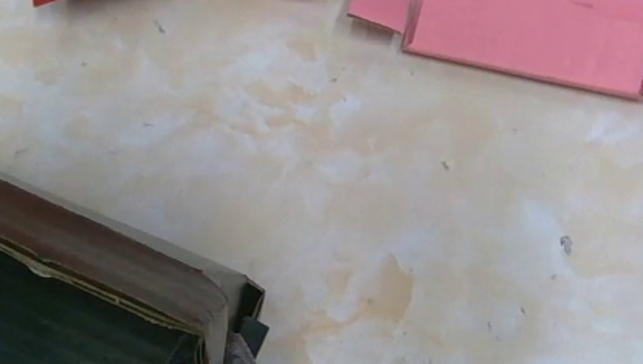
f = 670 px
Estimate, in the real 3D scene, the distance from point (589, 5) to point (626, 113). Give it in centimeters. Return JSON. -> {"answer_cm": 3.7}
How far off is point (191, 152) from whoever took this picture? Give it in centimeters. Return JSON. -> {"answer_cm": 22.7}
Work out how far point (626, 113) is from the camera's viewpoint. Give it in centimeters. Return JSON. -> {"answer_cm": 23.8}
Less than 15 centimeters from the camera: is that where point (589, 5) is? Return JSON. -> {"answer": false}
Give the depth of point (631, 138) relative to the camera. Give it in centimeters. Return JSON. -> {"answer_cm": 23.4}
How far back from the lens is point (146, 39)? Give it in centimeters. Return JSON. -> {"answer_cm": 24.4}
